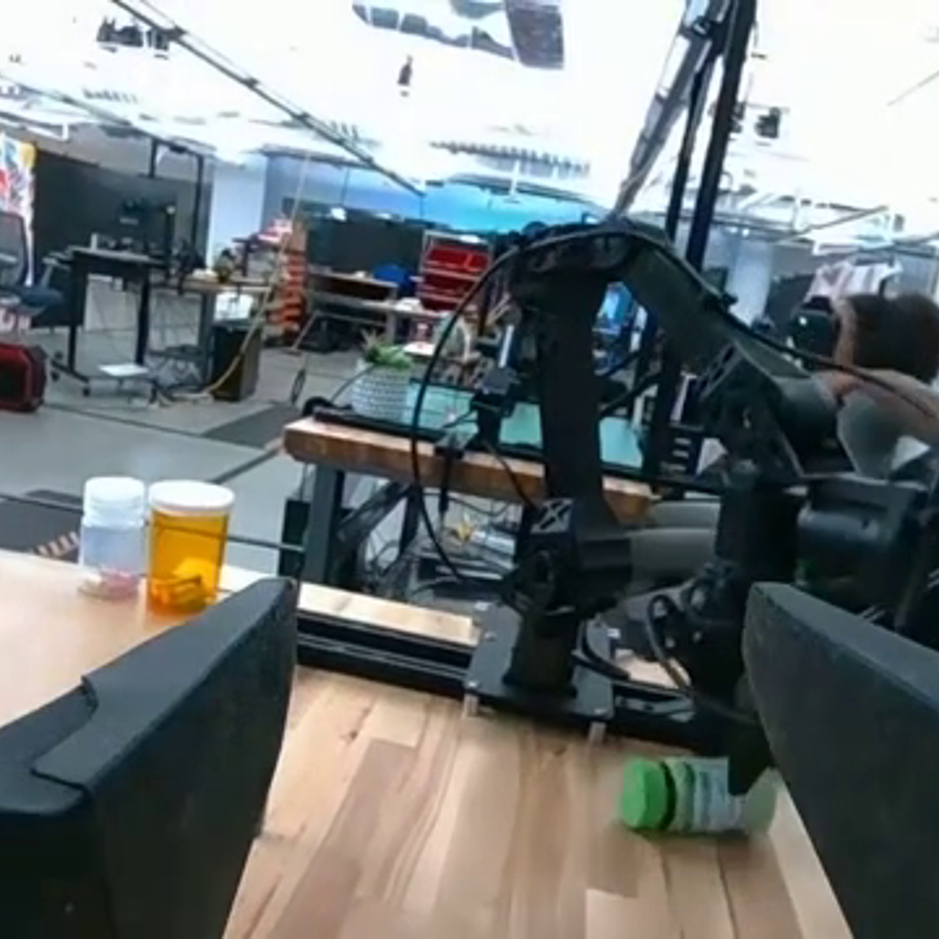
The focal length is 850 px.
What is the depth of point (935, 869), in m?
0.072
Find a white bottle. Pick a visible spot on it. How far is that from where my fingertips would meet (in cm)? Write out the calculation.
Where the fingertips would meet: pixel (540, 623), depth ≈ 11.0 cm
White bottle: pixel (118, 507), depth ≈ 48.2 cm
Ahead = object depth − fingertip depth = 48.2 − 11.0 = 37.2 cm
Right of the fingertips ≈ -20.7 cm
Down from the fingertips ≈ -0.1 cm
Total distance = √(ahead² + right² + down²) = √(37.2² + (-20.7)² + (-0.1)²) = 42.6 cm
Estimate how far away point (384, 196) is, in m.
5.477
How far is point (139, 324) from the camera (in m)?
5.680
